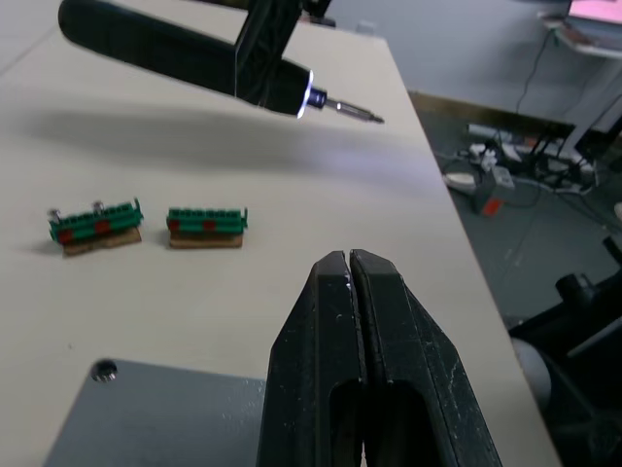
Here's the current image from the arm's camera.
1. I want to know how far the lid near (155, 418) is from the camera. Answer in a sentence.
Looking through the camera, the lid near (155, 418) is about 11.6 cm away.
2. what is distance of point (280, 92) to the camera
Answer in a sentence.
Point (280, 92) lies at roughly 25.9 cm from the camera.
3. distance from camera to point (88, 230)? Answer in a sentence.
From the viewpoint of this photo, point (88, 230) is 21.2 cm away.
